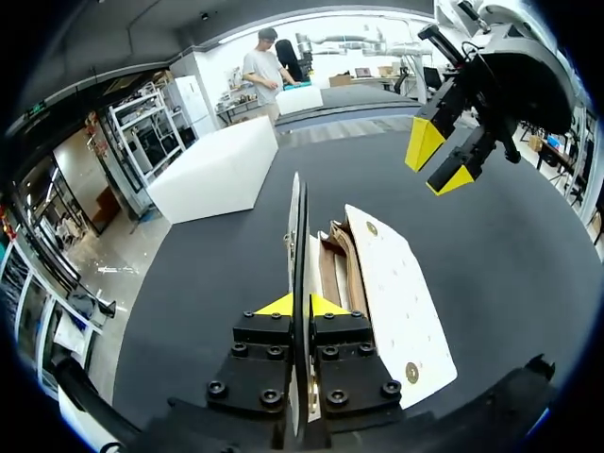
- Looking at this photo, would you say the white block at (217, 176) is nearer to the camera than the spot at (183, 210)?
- yes
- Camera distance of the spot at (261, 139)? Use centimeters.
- 57.7 centimeters
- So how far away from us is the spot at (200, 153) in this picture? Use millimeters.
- 498 millimeters
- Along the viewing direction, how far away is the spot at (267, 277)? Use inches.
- 12.7 inches
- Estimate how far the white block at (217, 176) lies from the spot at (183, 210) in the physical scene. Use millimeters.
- 177 millimeters
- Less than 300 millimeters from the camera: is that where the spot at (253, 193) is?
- no
